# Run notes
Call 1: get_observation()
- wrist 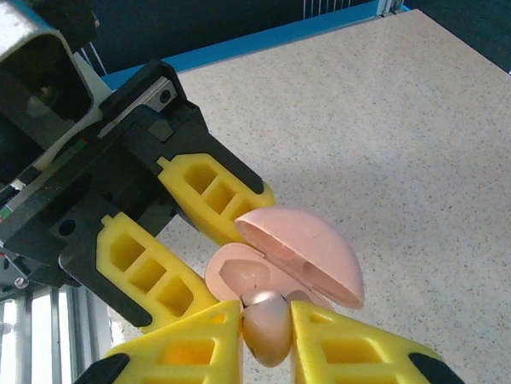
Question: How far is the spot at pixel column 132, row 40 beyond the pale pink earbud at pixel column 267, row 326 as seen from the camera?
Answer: 0.548 metres

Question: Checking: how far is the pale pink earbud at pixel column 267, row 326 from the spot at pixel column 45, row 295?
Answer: 0.409 metres

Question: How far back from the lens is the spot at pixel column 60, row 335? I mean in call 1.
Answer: 0.365 metres

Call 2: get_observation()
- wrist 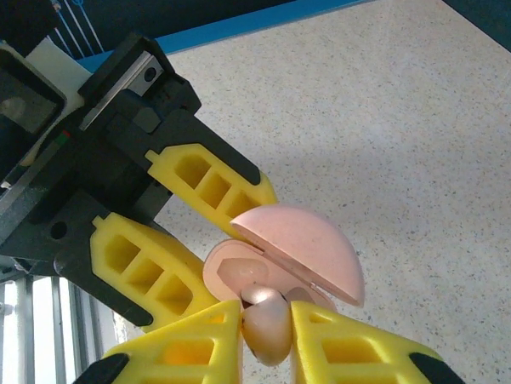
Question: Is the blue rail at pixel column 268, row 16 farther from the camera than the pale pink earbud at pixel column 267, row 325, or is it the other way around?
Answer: The blue rail

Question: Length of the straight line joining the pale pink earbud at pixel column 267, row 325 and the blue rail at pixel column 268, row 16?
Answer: 0.710 metres

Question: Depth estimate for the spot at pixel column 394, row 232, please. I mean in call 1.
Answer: 0.406 metres

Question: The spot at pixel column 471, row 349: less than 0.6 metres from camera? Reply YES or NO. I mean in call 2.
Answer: YES

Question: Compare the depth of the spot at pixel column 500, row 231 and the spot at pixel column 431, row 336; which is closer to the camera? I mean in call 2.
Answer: The spot at pixel column 431, row 336

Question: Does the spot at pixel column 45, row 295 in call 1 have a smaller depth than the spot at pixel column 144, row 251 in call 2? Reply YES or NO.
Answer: NO

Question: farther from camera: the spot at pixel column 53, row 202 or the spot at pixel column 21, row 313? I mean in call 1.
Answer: The spot at pixel column 21, row 313

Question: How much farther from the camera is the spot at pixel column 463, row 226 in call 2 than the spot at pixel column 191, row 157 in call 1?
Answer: 0.266 metres

